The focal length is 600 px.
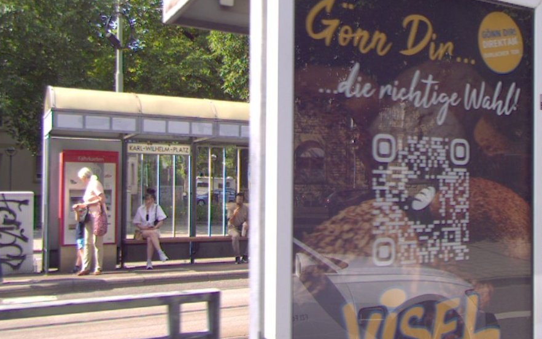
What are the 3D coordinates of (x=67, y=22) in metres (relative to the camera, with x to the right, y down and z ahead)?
(-6.93, -4.88, 21.88)

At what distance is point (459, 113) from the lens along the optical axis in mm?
2424

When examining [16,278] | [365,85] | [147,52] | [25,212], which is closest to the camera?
[365,85]

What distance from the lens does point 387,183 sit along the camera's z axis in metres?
2.33

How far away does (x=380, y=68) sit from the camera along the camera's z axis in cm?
224

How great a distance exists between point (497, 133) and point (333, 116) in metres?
0.80

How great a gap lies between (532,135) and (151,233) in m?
9.13

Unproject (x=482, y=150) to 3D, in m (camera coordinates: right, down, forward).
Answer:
(0.89, -0.08, 2.46)

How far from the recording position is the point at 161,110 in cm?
1040

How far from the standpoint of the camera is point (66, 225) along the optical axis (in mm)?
10580

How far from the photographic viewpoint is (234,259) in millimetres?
10502

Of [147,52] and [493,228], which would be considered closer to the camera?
[493,228]

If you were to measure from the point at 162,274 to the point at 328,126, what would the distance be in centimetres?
785

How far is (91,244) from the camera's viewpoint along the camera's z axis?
1009 cm

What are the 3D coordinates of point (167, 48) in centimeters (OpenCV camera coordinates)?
(-399, -458, 2438)

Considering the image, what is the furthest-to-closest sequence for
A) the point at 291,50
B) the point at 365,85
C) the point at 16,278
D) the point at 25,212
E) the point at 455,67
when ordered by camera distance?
the point at 25,212, the point at 16,278, the point at 455,67, the point at 365,85, the point at 291,50

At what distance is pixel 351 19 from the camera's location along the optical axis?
217 centimetres

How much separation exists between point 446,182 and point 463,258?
0.31 m

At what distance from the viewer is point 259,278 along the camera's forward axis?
9.39 meters

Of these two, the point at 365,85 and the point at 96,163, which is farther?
the point at 96,163

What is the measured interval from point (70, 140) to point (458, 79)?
964cm

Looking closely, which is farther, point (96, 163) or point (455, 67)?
point (96, 163)

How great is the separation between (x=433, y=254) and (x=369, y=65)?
76cm
